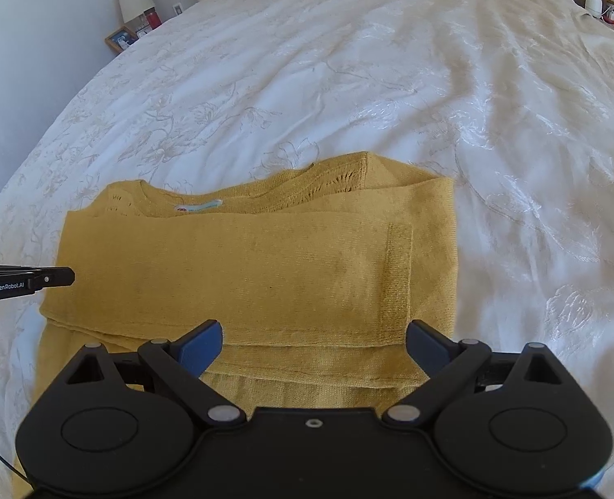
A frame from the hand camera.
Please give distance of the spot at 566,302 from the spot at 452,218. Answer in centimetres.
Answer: Roughly 10 centimetres.
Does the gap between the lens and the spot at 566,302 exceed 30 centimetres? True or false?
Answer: False
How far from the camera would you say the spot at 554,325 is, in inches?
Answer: That's 6 inches.
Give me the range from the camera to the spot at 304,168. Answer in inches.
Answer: 10 inches or so.
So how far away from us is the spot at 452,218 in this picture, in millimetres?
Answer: That's 198 millimetres.
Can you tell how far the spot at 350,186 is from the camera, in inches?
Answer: I'd say 9 inches.
